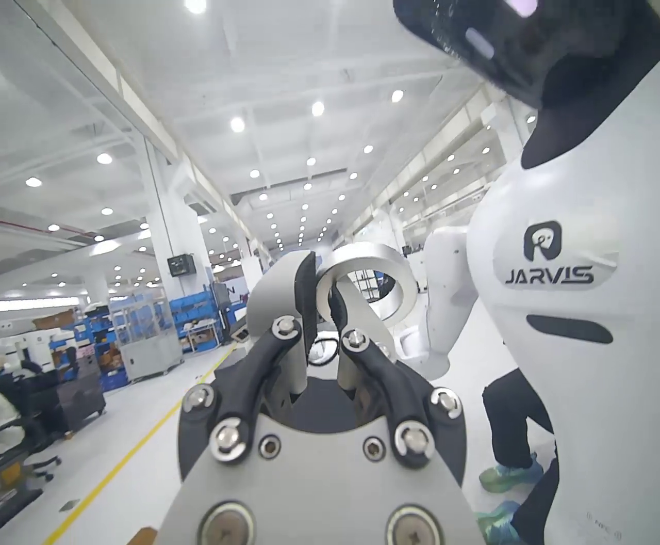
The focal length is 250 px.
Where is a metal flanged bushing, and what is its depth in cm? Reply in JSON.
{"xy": [358, 256], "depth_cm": 11.8}
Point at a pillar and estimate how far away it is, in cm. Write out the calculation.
Position in the image: (175, 229)
Edges: (147, 222), (192, 210)
Span in the image = √((192 − 147)² + (222 − 210)²) = 47 px
Actual span ≈ 107.3 cm
Depth = focal length × actual span ÷ span in the image = 250 × 107.3 ÷ 47 = 570.7 cm
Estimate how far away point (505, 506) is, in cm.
91.3
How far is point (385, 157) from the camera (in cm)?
784.0
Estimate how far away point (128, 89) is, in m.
3.95
